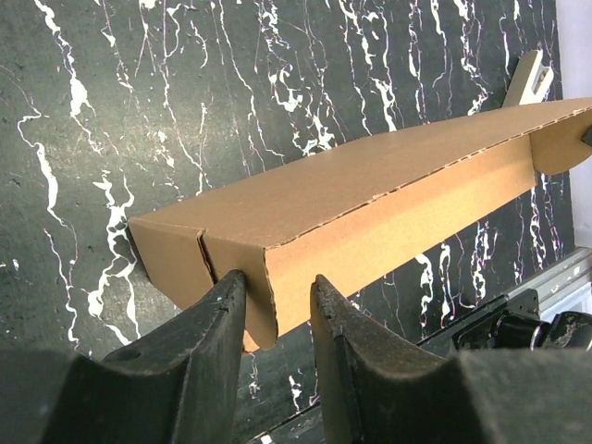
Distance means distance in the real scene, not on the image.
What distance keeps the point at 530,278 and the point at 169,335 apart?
70.1 centimetres

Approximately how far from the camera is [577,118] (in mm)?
265

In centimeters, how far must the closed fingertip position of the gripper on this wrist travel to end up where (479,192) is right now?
17.1

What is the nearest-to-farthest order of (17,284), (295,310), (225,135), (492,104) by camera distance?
(295,310) → (17,284) → (225,135) → (492,104)

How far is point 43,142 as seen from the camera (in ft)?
0.949

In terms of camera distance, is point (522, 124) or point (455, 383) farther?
point (522, 124)

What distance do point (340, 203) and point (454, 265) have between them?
42.7 cm

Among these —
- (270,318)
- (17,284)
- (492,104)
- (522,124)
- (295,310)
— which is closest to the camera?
(270,318)

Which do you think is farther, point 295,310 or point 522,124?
point 522,124

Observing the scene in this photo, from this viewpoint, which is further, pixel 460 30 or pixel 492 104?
pixel 492 104

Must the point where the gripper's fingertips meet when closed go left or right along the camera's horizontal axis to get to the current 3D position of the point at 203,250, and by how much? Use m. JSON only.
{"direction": "left", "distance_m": 0.036}

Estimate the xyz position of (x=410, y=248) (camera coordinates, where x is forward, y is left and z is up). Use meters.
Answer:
(0.229, -0.065, -0.015)

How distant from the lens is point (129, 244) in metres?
0.326

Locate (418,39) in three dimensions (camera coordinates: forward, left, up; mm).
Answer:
(490, -149, 222)

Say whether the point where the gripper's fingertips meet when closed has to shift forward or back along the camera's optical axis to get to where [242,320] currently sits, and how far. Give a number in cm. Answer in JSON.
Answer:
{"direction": "back", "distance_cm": 1.9}

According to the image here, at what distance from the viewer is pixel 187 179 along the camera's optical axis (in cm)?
34.9

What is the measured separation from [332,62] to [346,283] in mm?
296

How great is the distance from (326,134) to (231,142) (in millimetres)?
108

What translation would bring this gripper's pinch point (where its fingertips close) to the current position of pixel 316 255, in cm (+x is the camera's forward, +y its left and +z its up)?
(4.2, -1.7, 0.3)

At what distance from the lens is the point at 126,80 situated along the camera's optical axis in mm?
318

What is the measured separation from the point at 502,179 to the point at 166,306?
28.1 cm

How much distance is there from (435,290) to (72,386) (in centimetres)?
54.1

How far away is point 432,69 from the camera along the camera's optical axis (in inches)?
19.88

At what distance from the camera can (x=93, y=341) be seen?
0.314 metres

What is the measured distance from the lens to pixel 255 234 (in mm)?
158

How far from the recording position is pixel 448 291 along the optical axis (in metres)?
0.543

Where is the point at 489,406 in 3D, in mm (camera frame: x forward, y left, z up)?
(31, -15, -14)
